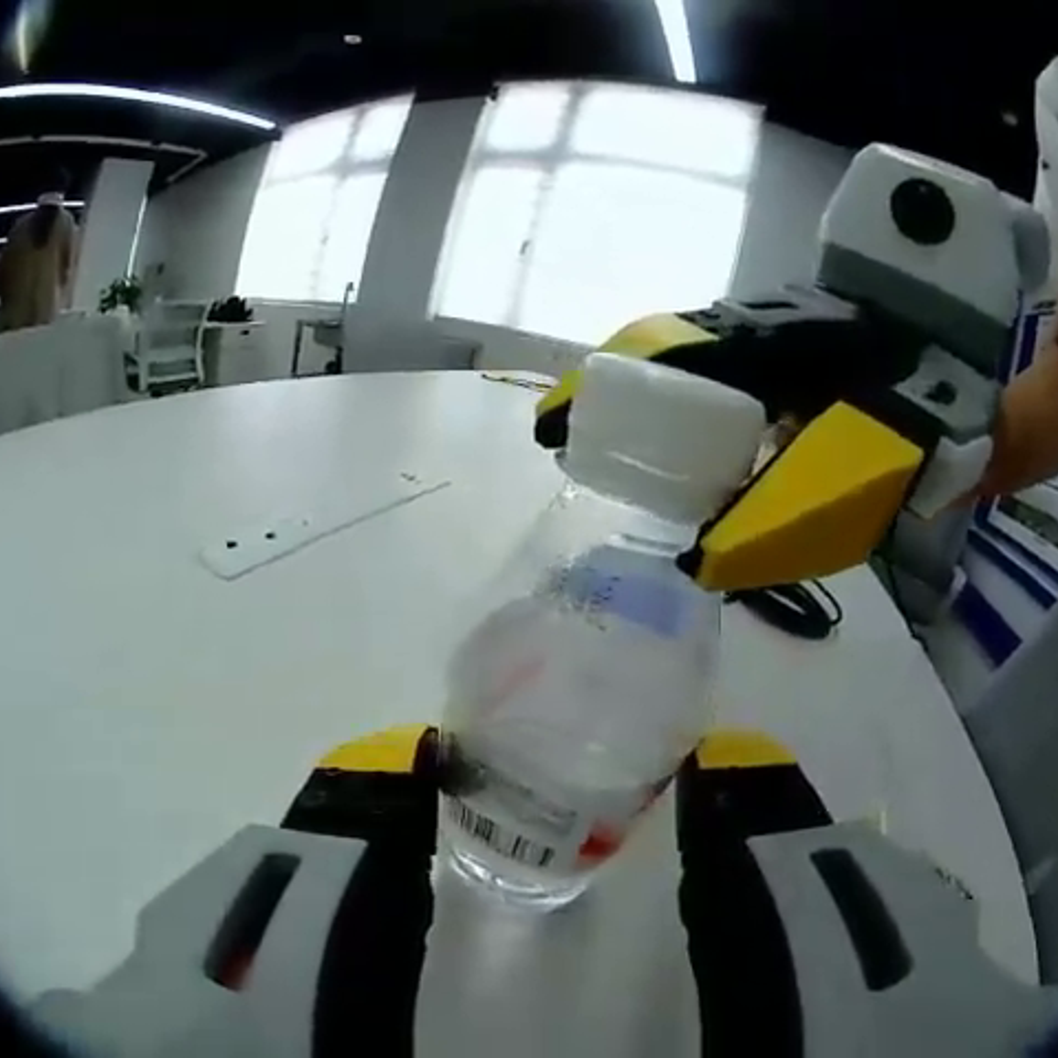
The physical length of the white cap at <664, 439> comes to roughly 31 mm.
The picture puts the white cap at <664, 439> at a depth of 70 mm.
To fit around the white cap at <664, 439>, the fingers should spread 22 mm.
